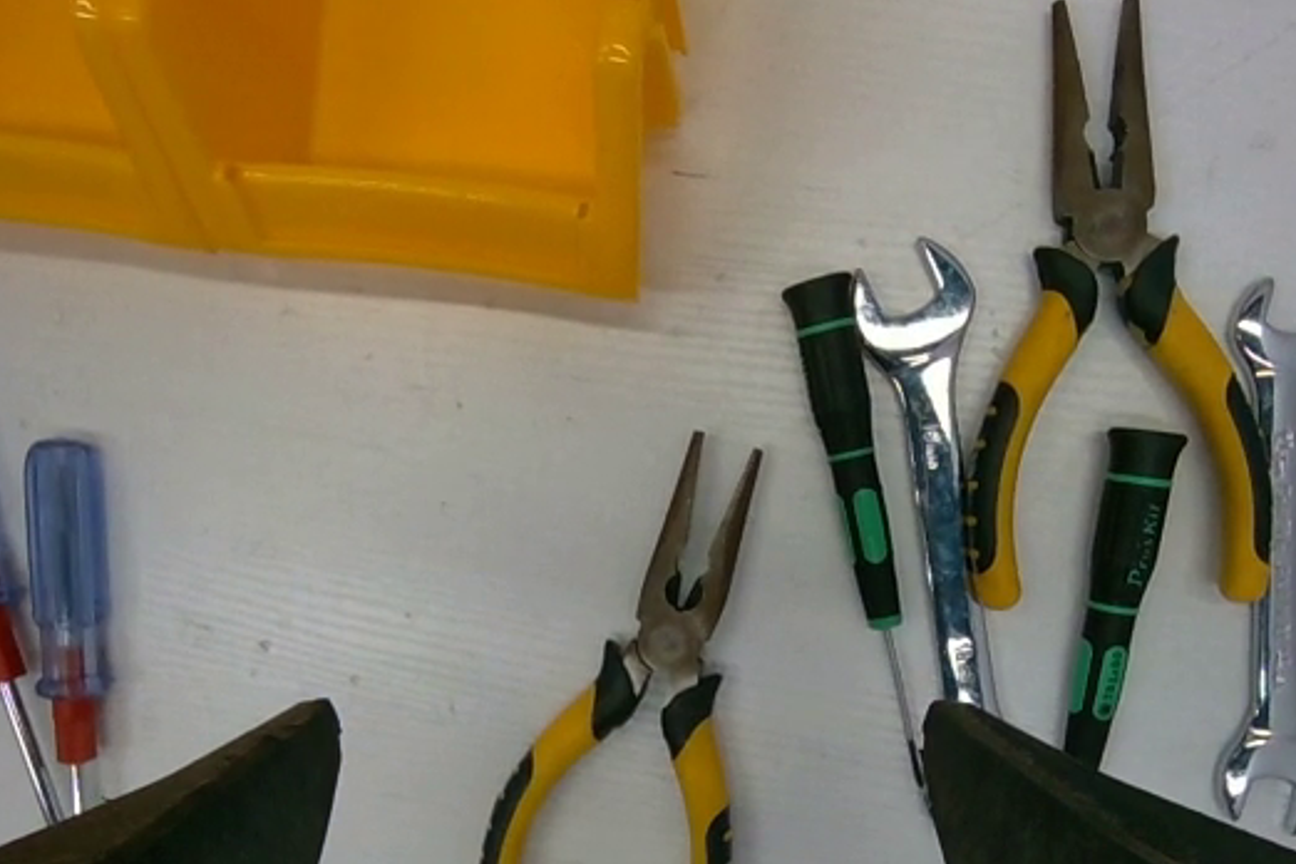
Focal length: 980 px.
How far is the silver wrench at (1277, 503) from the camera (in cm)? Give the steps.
Physical size ≈ 12.2 cm
Opposite edges: (1277, 328), (1277, 780)
Apparent size = 780 - 328 = 452 px
Distance = focal length * physical size / apparent size = 980 * 12.2 / 452 = 26.5 cm
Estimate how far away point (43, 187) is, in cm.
26.3
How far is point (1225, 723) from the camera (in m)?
0.269
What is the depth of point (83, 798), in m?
0.324
